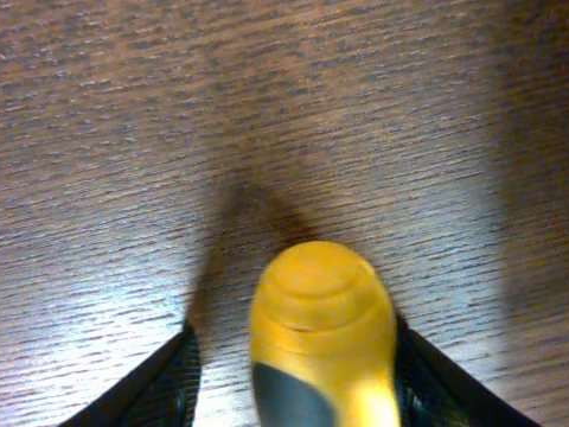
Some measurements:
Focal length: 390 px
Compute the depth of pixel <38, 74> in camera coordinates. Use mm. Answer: approximately 75 millimetres
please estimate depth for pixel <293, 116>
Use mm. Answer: approximately 76 millimetres
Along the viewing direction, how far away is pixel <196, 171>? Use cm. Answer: approximately 8.1 centimetres
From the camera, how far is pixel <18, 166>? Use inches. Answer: approximately 3.2 inches
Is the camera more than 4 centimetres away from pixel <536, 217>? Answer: yes
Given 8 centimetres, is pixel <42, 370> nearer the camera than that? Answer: no
